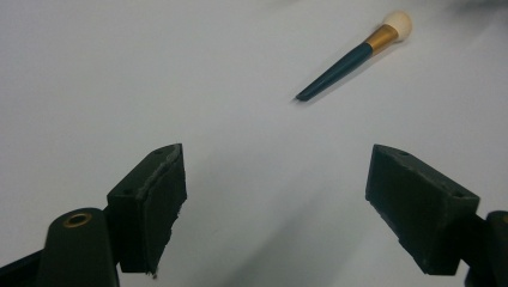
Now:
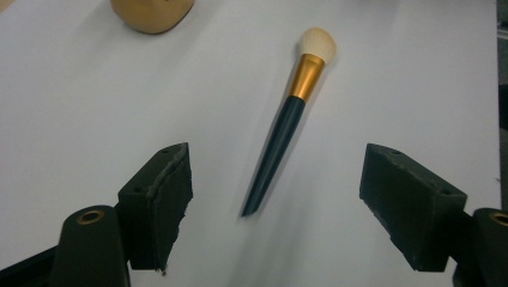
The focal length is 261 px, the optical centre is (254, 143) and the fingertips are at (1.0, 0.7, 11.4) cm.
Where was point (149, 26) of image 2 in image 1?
out of view
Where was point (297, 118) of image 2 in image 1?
[361, 61]
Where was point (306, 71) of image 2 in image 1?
[382, 32]
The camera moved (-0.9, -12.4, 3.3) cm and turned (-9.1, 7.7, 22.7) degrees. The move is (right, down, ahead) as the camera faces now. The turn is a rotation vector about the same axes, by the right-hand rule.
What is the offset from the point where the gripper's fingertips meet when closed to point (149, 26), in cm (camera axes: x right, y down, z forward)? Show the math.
In image 1: out of view, so can't triangulate
Depth ≈ 24.9 cm
Right of the camera ≈ -10.1 cm
Down from the camera ≈ -11.3 cm
Offset = (right, down, depth) - fingertips = (-10.1, -11.3, 24.9) - (1.0, 0.7, 11.4) = (-11.1, -12.0, 13.5) cm
Is that point where the fingertips would close? no
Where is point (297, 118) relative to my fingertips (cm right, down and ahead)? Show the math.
In image 1: (361, 61)
Lens distortion: small
Without the rotation = (361, 61) rotated by (9.1, -7.7, -22.7) degrees = (280, -13)
Parallax in y = -13 - 118 = -131 px
Pixels from centre = -13 - 143 = -156 px
Depth = (focal length * move down - pixels from centre * move ahead) / parallax = (261 * (-12.4) - (-156) * 3.3) / (-131) = (-3236.4 - (-514.8)) / (-131) = -2721.6 / (-131) = 20.8 cm
Right of the camera = (x - centre x) * depth / focal length = (297 - 254) * 20.8 / 261 = 3.4 cm
Down from the camera = (y - centre y) * depth / focal length = (118 - 143) * 20.8 / 261 = -2.0 cm
Offset = (right, down, depth) - fingertips = (3.4, -2.0, 20.8) - (1.0, 0.7, 11.4) = (2.4, -2.7, 9.4) cm
Is that point where the fingertips would close? no
